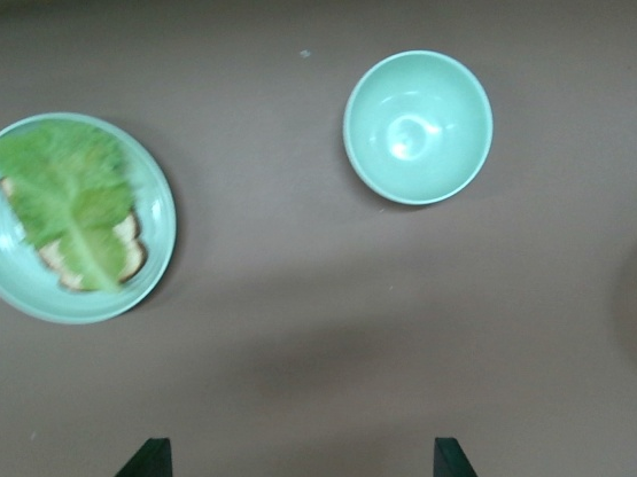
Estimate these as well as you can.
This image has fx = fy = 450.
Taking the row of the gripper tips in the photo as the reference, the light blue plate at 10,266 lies above it.
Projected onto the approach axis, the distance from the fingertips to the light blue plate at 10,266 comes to 28 centimetres.
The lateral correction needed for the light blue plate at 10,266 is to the left.
